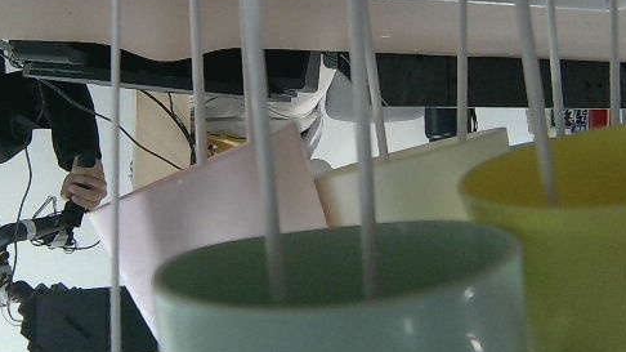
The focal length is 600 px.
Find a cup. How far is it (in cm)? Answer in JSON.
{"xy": [442, 334], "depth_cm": 10.0}
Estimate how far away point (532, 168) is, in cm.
17.9
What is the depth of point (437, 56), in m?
0.56
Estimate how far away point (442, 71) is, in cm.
56.2
